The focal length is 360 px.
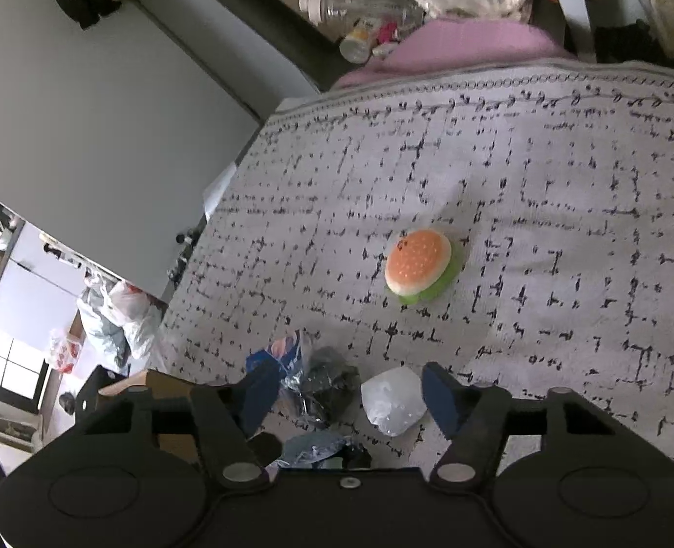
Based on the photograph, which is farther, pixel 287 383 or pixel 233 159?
pixel 233 159

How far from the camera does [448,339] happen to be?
25.8cm

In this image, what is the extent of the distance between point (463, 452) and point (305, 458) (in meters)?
0.207

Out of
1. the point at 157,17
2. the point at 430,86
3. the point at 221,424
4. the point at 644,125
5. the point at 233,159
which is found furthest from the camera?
the point at 233,159

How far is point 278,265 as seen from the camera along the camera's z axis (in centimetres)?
41.4

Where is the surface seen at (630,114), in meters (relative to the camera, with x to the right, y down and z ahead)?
(0.258, -0.144, 0.222)

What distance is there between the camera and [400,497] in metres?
0.050

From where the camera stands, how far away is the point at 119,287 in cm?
129.7

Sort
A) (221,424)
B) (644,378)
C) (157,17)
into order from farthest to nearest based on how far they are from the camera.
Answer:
(157,17) → (644,378) → (221,424)

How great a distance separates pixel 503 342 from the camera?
228 mm

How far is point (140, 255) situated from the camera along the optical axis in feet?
4.267

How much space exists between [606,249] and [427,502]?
0.790 feet

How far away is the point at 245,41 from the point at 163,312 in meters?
1.123

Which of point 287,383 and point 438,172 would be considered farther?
point 438,172

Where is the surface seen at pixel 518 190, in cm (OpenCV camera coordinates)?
(14.9, -6.9, 27.0)

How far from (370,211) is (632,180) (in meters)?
0.251

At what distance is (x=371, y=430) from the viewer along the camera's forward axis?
25.5cm

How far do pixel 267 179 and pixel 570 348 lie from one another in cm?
43.0

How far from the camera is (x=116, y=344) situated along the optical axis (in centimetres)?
144.1

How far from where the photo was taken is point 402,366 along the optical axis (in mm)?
266

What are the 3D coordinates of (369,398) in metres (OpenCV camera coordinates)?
(0.023, 0.088, 0.248)

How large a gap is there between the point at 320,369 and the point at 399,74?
1.405 ft

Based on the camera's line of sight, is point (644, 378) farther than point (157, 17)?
No
